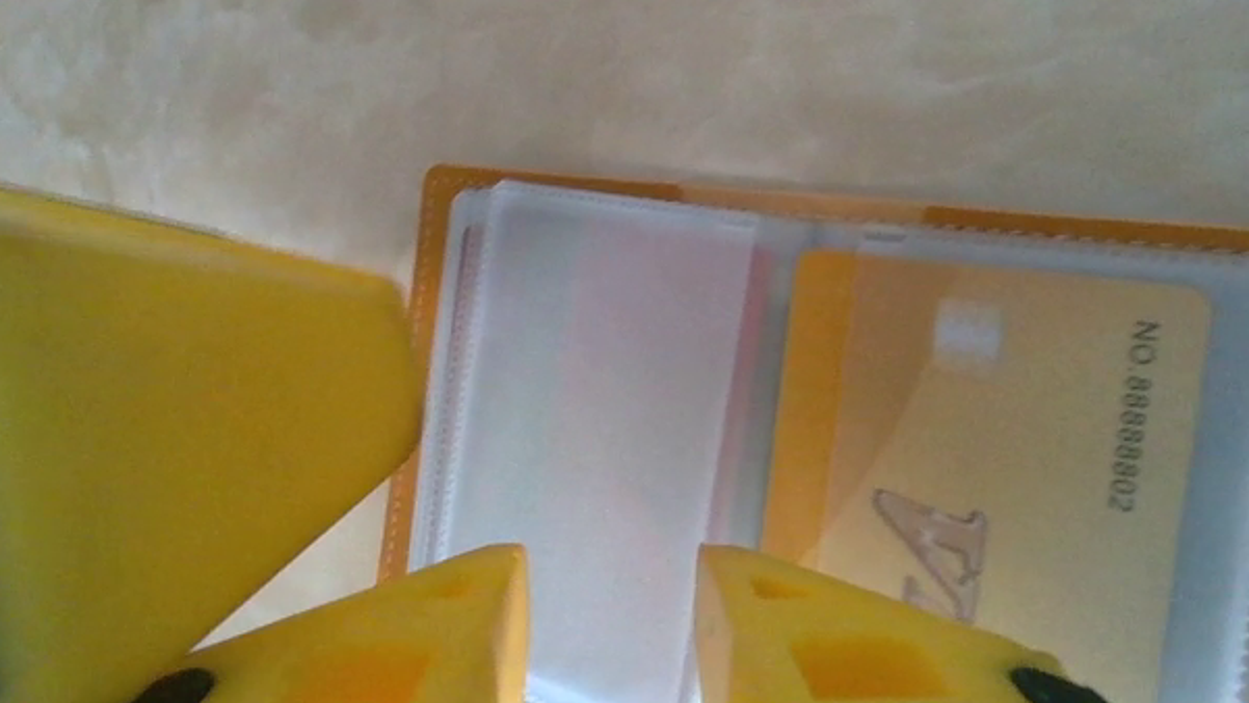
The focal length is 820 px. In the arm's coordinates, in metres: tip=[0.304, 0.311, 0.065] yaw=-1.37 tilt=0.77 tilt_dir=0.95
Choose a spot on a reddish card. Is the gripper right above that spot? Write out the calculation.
Reddish card: at (641, 417)
Spot straight below the gripper: (767, 516)
Gap right in the picture ≈ -0.023 m
Gap up in the picture ≈ 0.015 m
Picture right, in the arm's axes = (cos(yaw), sin(yaw)) = (cos(-1.37), sin(-1.37)) = (0.199, -0.980)
Picture up, in the arm's axes = (-sin(yaw), cos(yaw)) = (0.980, 0.199)
Move = gap right · picture right + gap up · picture up = -0.023 · (0.199, -0.980) + 0.015 · (0.980, 0.199) = (0.010, 0.026) m
New position = tip + move = (0.304, 0.311) + (0.010, 0.026) = (0.314, 0.337) m
Length of the move = √(0.010² + 0.026²) = 0.028 m
Lined up (within 0.02 m)? 0.028 ≥ 0.02, so no
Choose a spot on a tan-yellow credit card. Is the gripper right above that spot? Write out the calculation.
Tan-yellow credit card: at (984, 479)
Spot straight below the gripper: (767, 516)
Gap right in the picture ≈ 0.032 m
Gap up in the picture ≈ 0.009 m
Picture right, in the arm's axes = (cos(yaw), sin(yaw)) = (cos(-1.37), sin(-1.37)) = (0.199, -0.980)
Picture up, in the arm's axes = (-sin(yaw), cos(yaw)) = (0.980, 0.199)
Move = gap right · picture right + gap up · picture up = 0.032 · (0.199, -0.980) + 0.009 · (0.980, 0.199) = (0.015, -0.030) m
New position = tip + move = (0.304, 0.311) + (0.015, -0.030) = (0.319, 0.281) m
Length of the move = √(0.015² + (-0.030)²) = 0.034 m
Lined up (within 0.02 m)? 0.034 ≥ 0.02, so no
